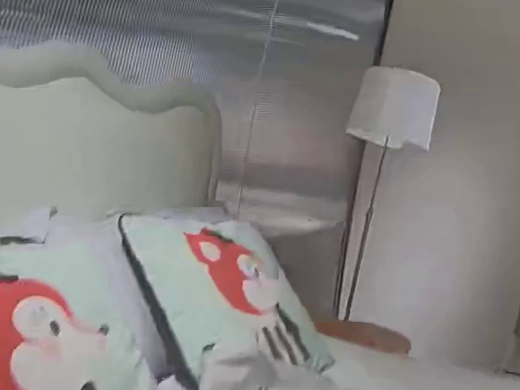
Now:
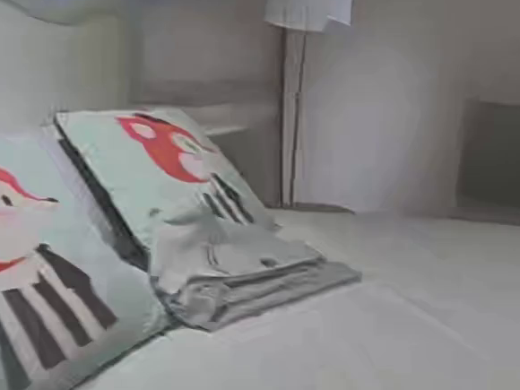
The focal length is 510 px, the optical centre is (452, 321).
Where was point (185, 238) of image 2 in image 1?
[237, 380]
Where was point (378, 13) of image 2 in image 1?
[459, 136]
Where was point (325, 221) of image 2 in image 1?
[382, 364]
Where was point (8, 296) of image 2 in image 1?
out of view
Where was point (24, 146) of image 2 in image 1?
[83, 253]
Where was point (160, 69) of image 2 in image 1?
[237, 167]
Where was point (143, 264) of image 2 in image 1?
out of view
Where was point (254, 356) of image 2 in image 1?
out of view
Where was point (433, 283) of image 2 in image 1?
out of view
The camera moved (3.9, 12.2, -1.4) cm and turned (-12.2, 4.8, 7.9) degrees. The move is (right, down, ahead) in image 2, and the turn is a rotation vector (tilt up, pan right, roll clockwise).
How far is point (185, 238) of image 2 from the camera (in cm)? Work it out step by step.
In image 1: (237, 380)
Lens distortion: too large to triangulate
Depth by eye ≈ 76.7 cm
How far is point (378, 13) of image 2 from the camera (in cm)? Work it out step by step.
In image 1: (459, 136)
Lens distortion: too large to triangulate
Depth by eye ≈ 244.9 cm
